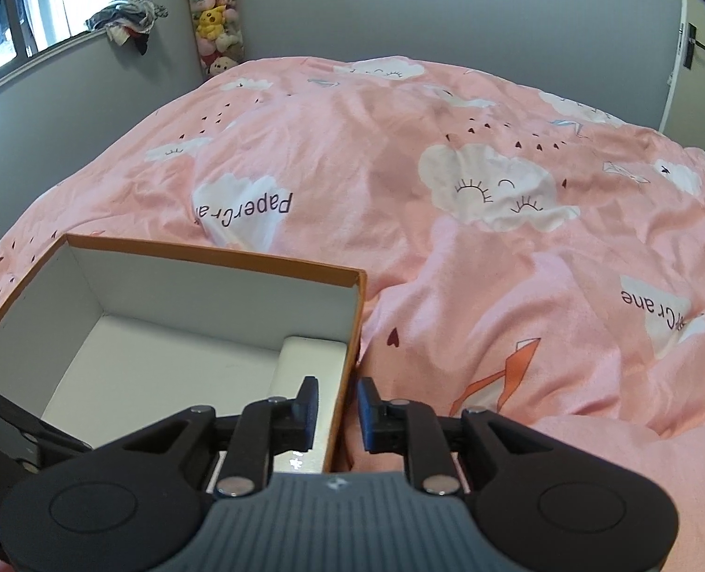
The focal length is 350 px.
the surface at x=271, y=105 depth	19 inches
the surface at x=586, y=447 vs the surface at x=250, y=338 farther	the surface at x=250, y=338
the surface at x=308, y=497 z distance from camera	2 inches
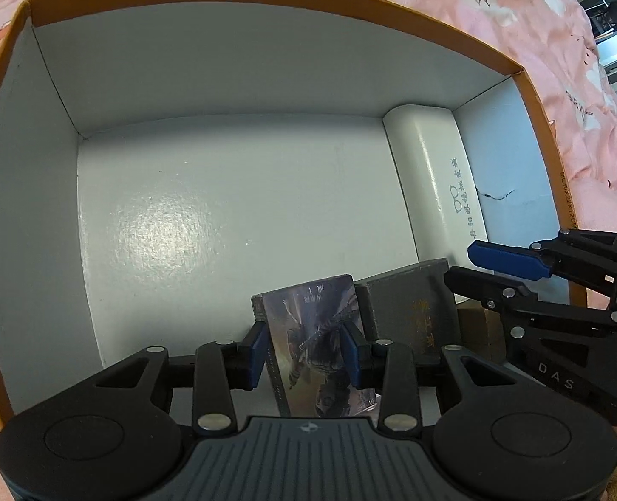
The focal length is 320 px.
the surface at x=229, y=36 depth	5 inches
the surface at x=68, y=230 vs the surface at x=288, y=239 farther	the surface at x=288, y=239
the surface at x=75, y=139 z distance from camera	6 inches
